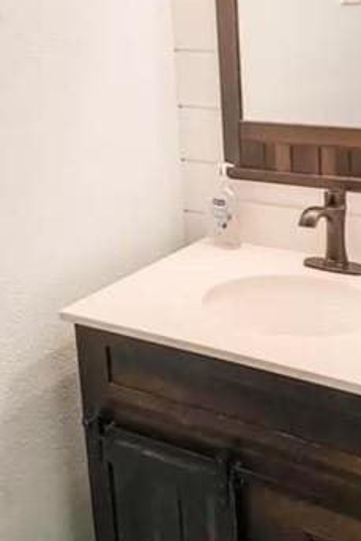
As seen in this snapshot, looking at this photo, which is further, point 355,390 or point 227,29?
point 227,29

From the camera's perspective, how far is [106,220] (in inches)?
74.3

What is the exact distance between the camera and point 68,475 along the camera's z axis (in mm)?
1921

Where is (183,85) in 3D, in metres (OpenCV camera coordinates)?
(0.01, -0.45, 2.00)

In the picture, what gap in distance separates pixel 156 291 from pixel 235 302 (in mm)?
189

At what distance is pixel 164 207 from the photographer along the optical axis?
2.05m

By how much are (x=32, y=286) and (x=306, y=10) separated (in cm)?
84

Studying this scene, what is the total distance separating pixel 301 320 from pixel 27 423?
63 centimetres

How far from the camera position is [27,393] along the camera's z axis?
177 cm

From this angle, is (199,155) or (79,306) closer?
(79,306)

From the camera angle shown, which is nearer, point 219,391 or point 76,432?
point 219,391

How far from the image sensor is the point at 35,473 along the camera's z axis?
183cm

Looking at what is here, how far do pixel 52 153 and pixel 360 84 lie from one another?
675mm

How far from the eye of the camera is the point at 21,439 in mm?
1778

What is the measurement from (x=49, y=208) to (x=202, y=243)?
0.44 meters

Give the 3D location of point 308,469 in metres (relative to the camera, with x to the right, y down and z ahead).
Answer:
(0.22, 0.34, 1.46)

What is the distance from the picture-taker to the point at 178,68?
199 centimetres

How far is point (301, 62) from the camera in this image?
1.82m

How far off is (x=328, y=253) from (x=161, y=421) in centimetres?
53

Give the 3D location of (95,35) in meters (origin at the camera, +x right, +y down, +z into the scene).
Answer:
(-0.19, -0.51, 1.76)

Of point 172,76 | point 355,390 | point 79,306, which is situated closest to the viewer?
point 355,390

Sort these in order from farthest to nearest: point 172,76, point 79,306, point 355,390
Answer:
point 172,76, point 79,306, point 355,390

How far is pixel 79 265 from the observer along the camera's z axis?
184 centimetres
